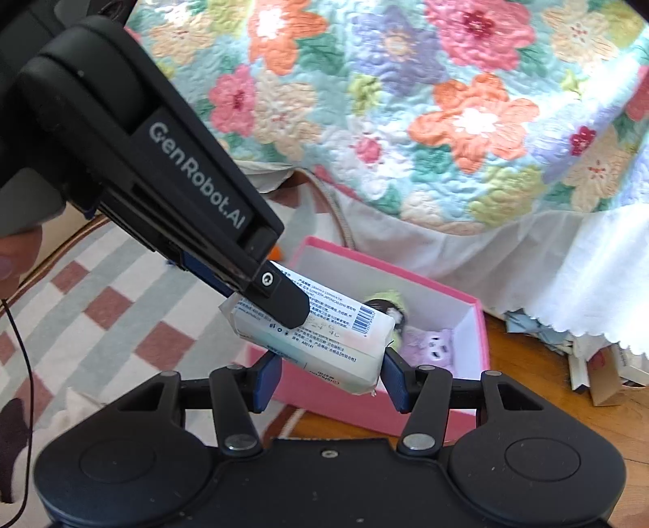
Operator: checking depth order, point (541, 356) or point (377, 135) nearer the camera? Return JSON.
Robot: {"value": "point (377, 135)"}
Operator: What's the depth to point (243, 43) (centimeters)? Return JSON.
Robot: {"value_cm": 40.9}
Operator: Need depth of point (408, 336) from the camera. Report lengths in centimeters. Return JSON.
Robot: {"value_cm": 44.3}
